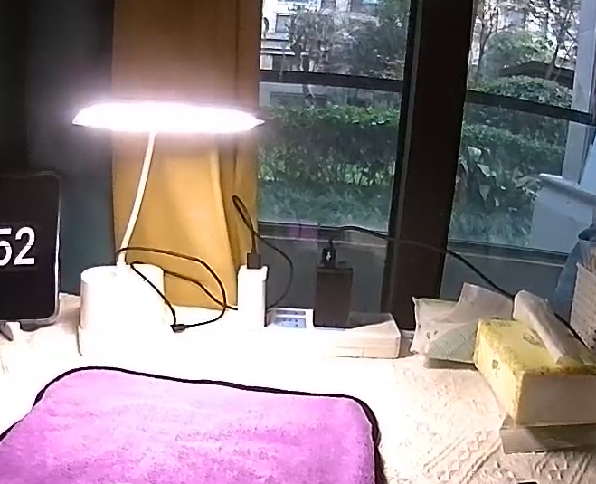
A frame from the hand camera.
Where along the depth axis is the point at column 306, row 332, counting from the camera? 585 millimetres
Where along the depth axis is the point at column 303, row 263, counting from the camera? 670 millimetres
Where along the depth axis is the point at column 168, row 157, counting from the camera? 584 millimetres
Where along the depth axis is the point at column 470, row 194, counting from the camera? 2623 millimetres
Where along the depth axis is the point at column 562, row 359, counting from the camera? 401 millimetres
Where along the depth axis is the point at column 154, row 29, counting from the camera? 551 millimetres
